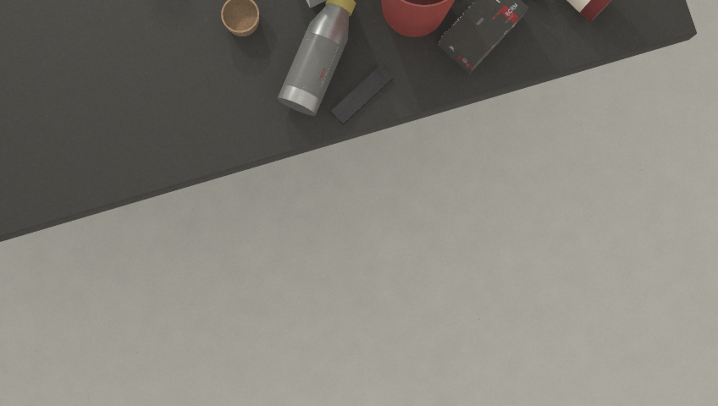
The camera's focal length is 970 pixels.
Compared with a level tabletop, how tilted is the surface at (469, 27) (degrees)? around 0°
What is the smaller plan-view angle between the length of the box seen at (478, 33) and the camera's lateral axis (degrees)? around 47°
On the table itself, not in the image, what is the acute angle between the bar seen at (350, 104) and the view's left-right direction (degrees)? around 43°
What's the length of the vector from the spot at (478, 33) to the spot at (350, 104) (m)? around 0.155 meters
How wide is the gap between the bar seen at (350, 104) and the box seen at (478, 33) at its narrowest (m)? around 0.062 meters
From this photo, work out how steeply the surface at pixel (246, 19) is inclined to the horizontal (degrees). around 0°
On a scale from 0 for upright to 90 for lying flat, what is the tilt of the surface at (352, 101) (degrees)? around 90°
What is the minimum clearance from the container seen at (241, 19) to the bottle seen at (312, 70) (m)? around 0.052 meters
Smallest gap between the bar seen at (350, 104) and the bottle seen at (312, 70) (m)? around 0.016 meters
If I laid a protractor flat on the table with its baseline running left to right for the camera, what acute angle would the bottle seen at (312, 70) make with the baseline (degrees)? around 68°
